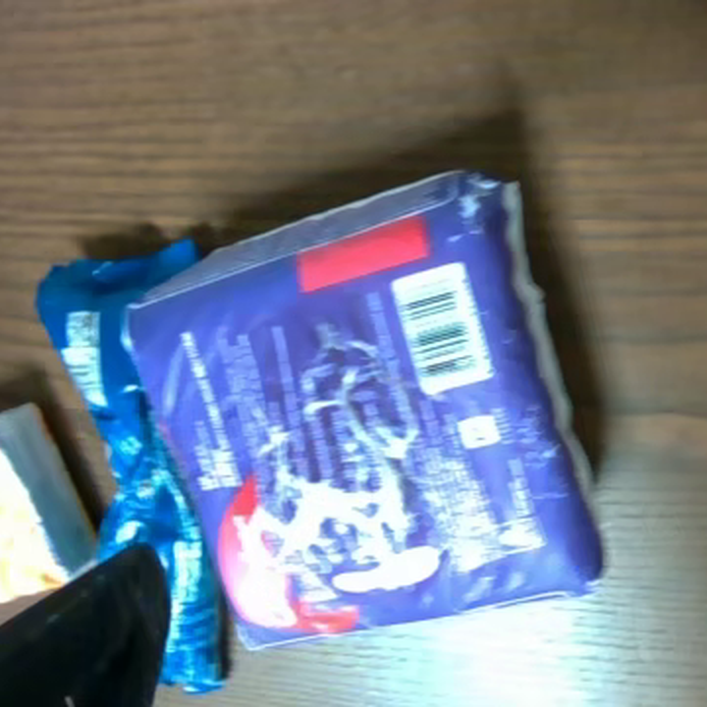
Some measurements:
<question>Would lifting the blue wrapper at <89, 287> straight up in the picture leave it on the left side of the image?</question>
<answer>yes</answer>
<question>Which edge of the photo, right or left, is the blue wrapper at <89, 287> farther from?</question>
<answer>right</answer>
